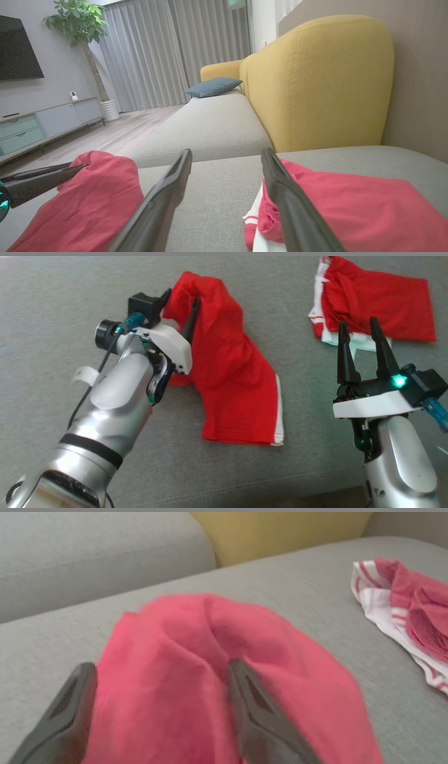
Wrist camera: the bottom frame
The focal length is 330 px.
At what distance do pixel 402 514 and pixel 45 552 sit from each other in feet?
2.11

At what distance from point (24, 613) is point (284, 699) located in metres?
0.39

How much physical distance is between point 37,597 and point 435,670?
413 millimetres

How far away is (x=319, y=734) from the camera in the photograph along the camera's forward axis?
3.72 inches

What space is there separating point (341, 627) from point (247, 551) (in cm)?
31.2

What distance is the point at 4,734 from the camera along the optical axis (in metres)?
0.17

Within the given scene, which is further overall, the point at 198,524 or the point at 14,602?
the point at 198,524

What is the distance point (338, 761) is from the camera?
0.09 meters

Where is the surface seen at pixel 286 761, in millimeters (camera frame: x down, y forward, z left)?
(26, 74, -13)

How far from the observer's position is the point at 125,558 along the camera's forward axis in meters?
0.46

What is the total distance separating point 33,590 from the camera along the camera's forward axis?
383mm

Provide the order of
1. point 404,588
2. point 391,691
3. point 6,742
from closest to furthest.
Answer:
point 6,742, point 391,691, point 404,588

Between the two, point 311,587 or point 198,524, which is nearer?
point 311,587

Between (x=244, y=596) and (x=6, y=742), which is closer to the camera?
(x=6, y=742)

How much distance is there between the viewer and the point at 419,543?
590 millimetres

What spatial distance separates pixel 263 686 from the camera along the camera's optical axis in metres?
0.09

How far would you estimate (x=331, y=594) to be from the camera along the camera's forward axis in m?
0.37

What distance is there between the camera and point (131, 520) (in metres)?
0.49

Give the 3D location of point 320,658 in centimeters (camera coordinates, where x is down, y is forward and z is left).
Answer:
(0.6, 11.1, -3.0)

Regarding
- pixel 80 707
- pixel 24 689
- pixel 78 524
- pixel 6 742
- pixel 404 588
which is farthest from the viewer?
pixel 78 524

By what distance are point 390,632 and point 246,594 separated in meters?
0.13

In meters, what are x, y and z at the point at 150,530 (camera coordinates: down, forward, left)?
(-0.164, 0.496, 0.110)
